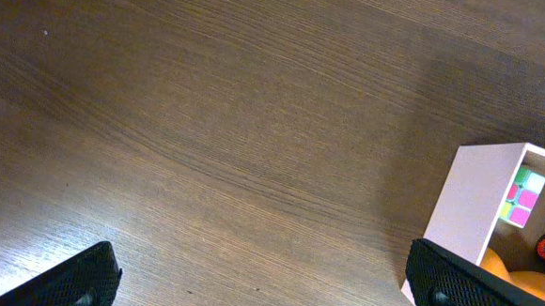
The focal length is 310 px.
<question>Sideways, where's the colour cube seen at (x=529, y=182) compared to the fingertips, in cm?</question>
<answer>About 26 cm right.</answer>
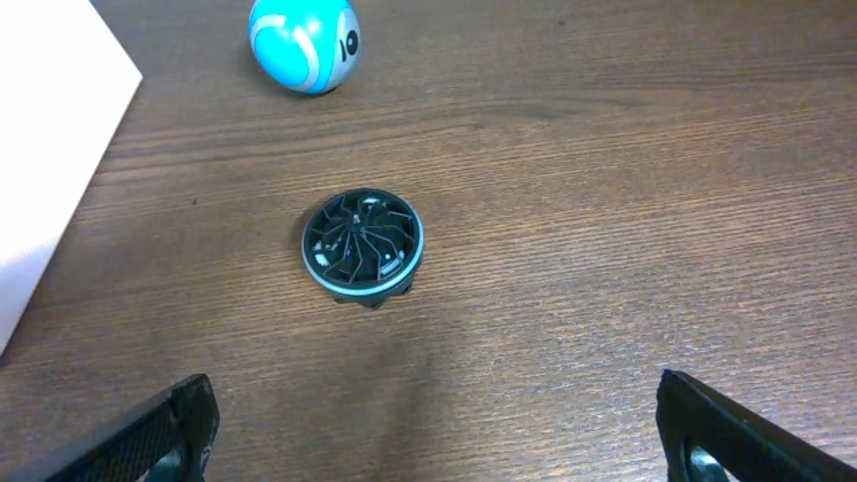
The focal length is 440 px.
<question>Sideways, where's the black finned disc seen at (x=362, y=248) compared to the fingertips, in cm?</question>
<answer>About 3 cm left.</answer>
